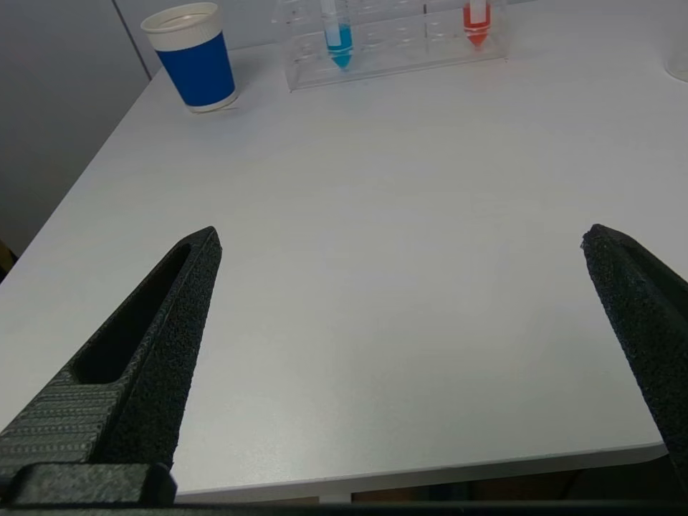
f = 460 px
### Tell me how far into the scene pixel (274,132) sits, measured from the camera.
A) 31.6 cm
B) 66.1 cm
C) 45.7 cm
C)

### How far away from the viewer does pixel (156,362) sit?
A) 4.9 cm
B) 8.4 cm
B)

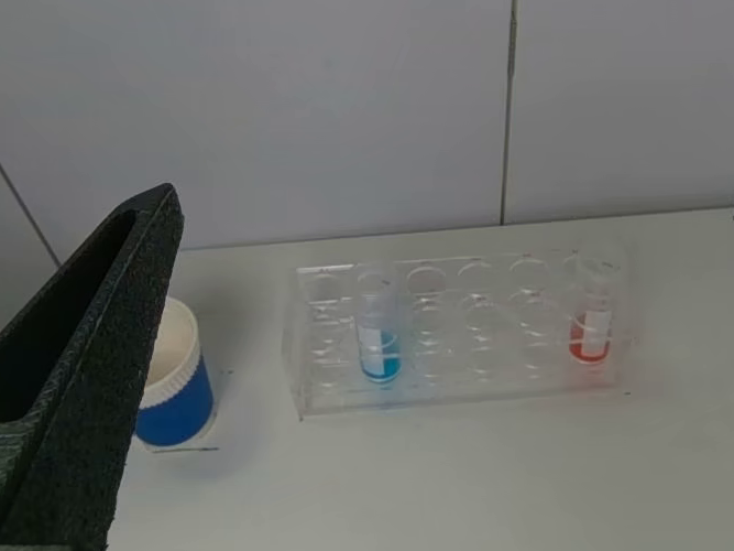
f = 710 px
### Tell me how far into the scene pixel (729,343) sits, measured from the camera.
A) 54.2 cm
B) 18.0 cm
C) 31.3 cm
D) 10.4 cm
A)

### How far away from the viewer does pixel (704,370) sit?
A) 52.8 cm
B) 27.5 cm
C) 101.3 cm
A)

